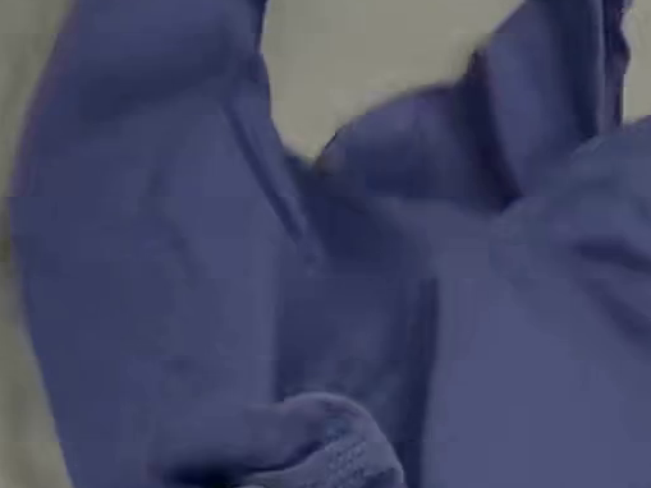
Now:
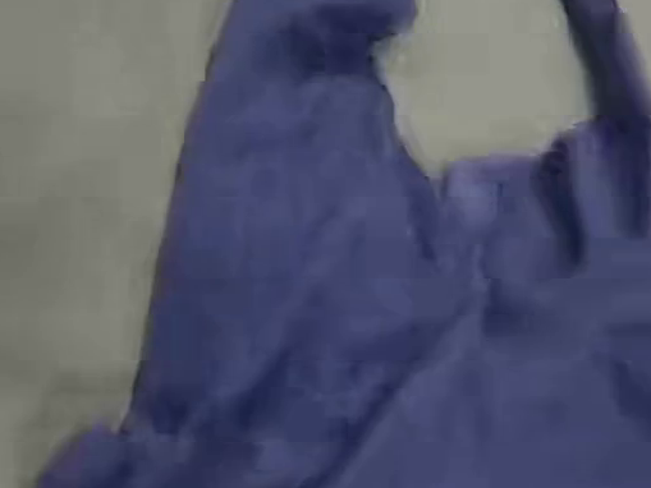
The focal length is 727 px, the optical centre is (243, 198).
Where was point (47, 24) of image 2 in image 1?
out of view
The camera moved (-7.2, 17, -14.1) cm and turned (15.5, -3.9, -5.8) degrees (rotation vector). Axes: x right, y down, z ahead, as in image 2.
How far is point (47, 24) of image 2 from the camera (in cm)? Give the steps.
Same point in image 1: out of view, so can't triangulate
Depth ≈ 30.2 cm
